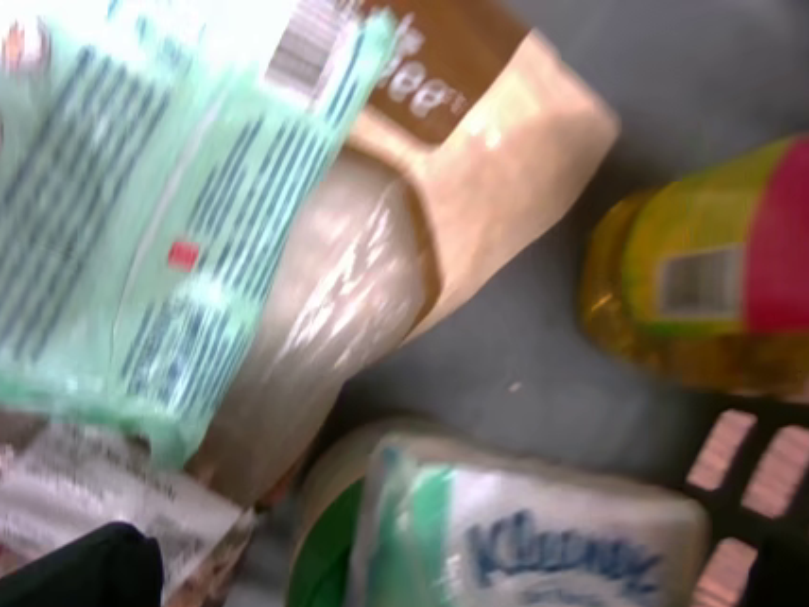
Query: For the green packet at <101, 208> and the tissue pack at <518, 556>, which is farther from the gripper's fingertips?
Result: The green packet.
Query: Given that the green packet at <101, 208> won't move, must the brown bag at <486, 140> go left or right to reach it?
Result: Left.
Query: would the brown bag at <486, 140> travel farther from the camera or closer to it on its way to the tissue pack at <518, 556>?
Result: Closer.
